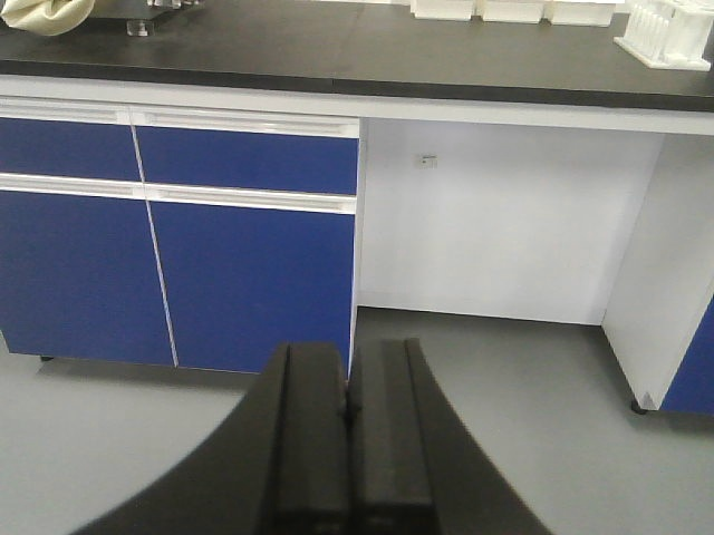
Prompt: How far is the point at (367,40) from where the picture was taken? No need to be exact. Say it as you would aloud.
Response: forty-three inches

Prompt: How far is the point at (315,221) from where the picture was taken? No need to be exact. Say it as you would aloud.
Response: forty inches

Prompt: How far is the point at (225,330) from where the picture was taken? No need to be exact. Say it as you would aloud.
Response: forty-six inches

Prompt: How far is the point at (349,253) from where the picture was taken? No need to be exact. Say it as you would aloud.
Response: forty-one inches

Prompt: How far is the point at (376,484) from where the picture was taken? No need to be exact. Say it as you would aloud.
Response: three inches

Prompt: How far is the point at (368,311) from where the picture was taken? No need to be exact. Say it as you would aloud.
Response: fifty-eight inches

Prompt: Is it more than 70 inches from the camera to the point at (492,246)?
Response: no

